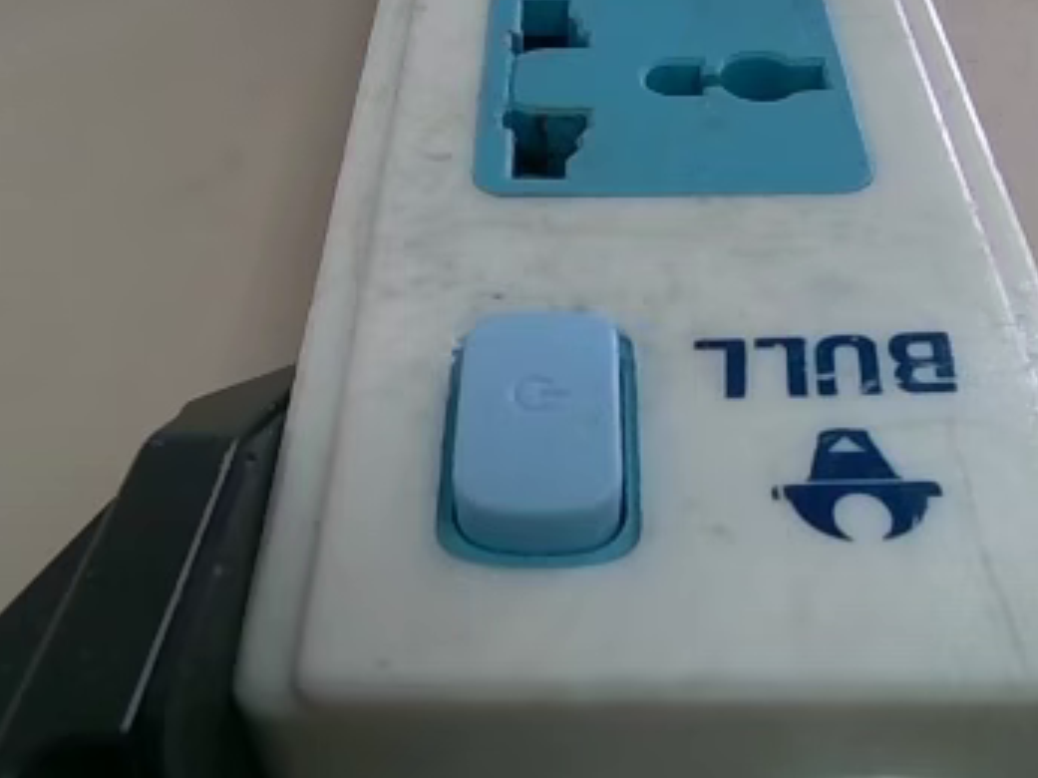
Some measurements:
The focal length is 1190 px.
Would rotating the camera to the right push the power strip located at (704,561) further from the centre of view? -> no
If the pale blue switch located at (536,468) and the power strip located at (704,561) got mixed up and traded places, where would the pale blue switch located at (536,468) sit relative to the power strip located at (704,561) afterward, left or right? -> right
If the pale blue switch located at (536,468) were tagged 'large' and the power strip located at (704,561) tagged 'small', would the tags be wrong? -> yes
